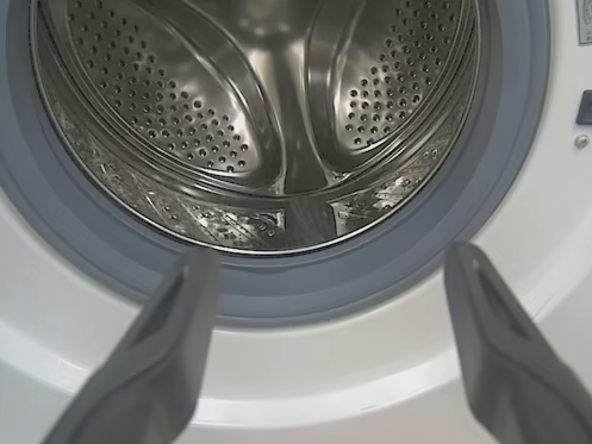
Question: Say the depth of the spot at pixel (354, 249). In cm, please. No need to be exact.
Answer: 41

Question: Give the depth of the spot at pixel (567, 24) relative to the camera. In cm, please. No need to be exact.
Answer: 31

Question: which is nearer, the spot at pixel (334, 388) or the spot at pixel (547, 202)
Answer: spot at pixel (547, 202)

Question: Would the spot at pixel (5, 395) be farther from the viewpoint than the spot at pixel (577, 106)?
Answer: Yep

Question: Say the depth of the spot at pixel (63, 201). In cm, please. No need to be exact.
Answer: 36

